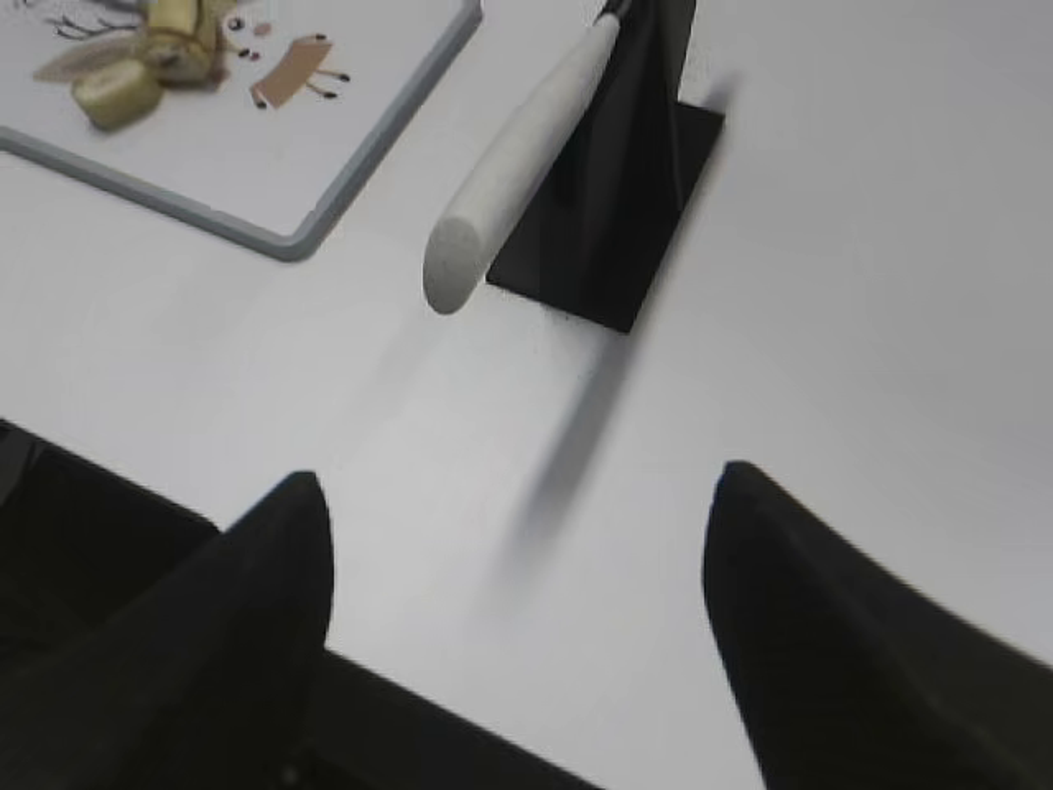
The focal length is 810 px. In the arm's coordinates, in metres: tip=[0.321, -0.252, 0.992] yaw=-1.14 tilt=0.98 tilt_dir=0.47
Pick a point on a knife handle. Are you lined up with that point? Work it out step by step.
Knife handle: pixel (517, 155)
Where the gripper would land if lowered straight down: (543, 737)
Offset right in the picture ≈ -0.002 m
Offset up in the picture ≈ 0.151 m
Picture right, in the arm's axes = (cos(yaw), sin(yaw)) = (cos(-1.14), sin(-1.14)) = (0.418, -0.909)
Picture up, in the arm's axes = (-sin(yaw), cos(yaw)) = (0.909, 0.418)
Move = offset right × picture right + offset up × picture up = -0.002 × (0.418, -0.909) + 0.151 × (0.909, 0.418) = (0.136, 0.065) m
New position = tip + move = (0.321, -0.252) + (0.136, 0.065) = (0.457, -0.187) m
Distance to move = √(0.136² + 0.065²) = 0.151 m
Lined up (within 0.02 m)? 0.151 ≥ 0.02, so no
